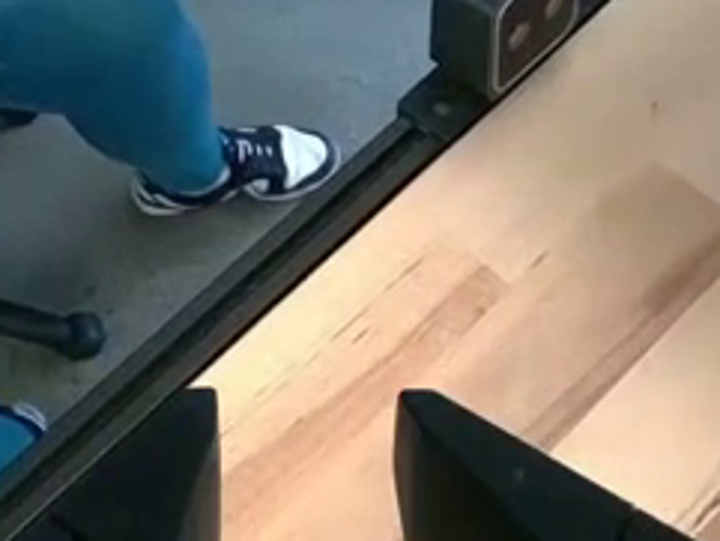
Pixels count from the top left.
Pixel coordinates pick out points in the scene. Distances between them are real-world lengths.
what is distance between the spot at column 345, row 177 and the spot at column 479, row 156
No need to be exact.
about 2 in
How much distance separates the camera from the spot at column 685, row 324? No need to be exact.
about 13 in
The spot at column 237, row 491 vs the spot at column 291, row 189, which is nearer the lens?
the spot at column 237, row 491
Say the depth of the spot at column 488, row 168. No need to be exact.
about 14 in
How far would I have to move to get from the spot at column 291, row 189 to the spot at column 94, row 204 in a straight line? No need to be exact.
about 11 in
